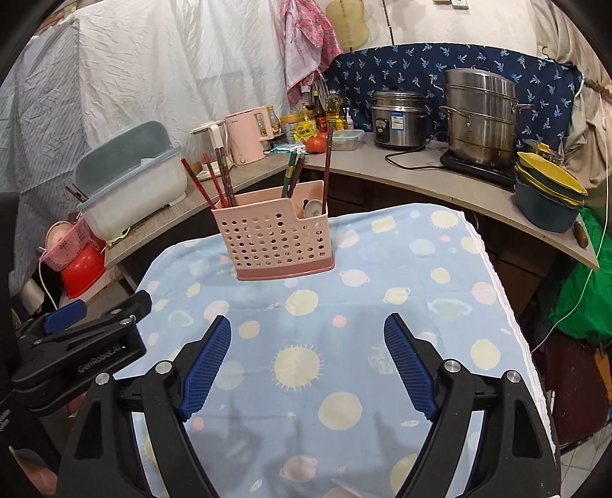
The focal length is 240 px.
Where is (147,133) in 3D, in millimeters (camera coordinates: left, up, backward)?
(586, 451, -630)

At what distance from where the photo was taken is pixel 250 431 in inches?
8.82

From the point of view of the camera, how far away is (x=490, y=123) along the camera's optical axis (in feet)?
1.53

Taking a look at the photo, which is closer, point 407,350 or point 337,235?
point 407,350

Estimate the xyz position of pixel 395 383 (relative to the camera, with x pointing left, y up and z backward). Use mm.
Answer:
(-105, -151, -243)

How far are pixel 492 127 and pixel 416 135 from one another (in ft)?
1.24

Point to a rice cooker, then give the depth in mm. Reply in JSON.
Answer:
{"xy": [399, 118], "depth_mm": 775}

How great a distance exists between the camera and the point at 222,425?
23.2cm

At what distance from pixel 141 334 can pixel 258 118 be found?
2.919 feet

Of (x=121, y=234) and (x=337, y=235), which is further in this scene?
(x=121, y=234)

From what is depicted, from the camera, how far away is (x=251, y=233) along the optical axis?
377 millimetres

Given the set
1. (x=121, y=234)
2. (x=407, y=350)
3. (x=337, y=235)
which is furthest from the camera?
(x=121, y=234)

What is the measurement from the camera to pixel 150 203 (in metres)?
0.63

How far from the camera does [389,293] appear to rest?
0.35 metres

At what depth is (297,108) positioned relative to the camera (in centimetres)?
118.0

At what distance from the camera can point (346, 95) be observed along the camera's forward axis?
1.18 m

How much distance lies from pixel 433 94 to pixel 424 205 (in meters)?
0.80

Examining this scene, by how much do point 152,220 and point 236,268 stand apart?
0.46 m

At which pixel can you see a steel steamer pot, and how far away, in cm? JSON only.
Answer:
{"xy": [481, 114], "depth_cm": 46.0}

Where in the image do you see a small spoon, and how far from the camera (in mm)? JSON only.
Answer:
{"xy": [313, 208], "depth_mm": 404}
